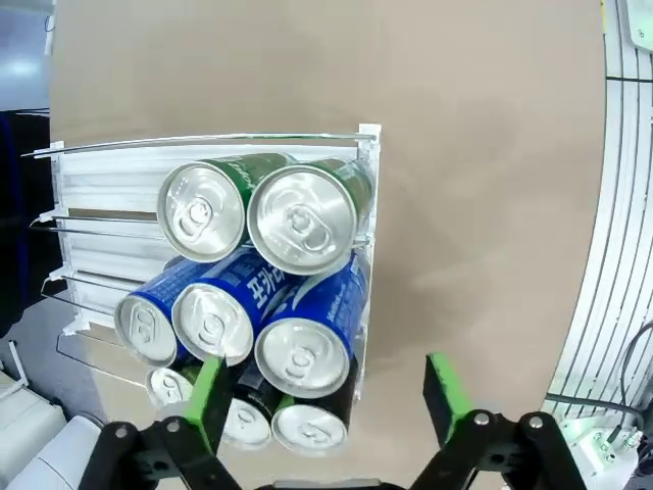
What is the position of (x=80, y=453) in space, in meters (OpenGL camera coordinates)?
(-1.460, -1.216, -1.551)

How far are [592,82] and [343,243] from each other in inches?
10.72

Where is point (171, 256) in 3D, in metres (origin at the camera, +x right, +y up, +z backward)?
(-0.158, -0.010, -0.348)

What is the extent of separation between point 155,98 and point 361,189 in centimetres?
23.6

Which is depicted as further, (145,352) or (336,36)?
(336,36)

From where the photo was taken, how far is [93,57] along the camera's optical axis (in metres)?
0.303

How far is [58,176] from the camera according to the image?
0.348 meters

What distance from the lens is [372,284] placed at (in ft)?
1.064

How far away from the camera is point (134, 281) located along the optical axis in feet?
1.205

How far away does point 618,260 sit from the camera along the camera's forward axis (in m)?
0.394

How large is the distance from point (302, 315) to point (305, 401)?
2.95 inches

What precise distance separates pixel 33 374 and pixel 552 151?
2.996 meters

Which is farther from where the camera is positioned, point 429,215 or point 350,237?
point 429,215

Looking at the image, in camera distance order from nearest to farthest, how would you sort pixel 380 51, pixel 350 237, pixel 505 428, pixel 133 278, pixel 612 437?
1. pixel 505 428
2. pixel 350 237
3. pixel 380 51
4. pixel 133 278
5. pixel 612 437

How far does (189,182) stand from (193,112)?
165 millimetres

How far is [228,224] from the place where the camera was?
0.177 metres

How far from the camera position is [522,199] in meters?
0.279

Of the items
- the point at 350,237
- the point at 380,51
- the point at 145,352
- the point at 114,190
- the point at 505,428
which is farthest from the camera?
the point at 114,190

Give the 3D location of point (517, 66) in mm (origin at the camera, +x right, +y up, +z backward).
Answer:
(156, 148, -248)

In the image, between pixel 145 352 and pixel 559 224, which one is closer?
pixel 145 352

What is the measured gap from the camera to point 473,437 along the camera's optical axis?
0.294ft

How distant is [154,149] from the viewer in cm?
31.8

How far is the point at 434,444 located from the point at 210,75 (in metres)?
0.452
